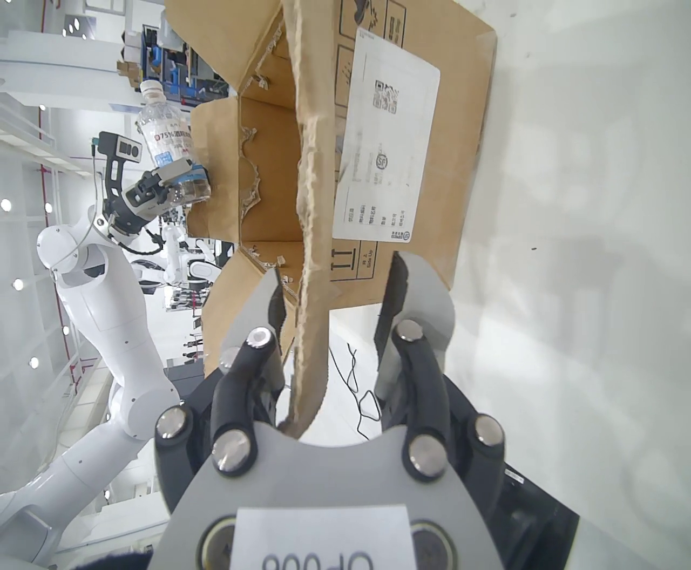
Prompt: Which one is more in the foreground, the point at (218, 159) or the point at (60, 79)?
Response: point at (218, 159)

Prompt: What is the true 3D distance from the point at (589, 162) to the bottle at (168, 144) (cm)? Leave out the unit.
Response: 47.8

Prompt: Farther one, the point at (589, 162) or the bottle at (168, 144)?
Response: bottle at (168, 144)

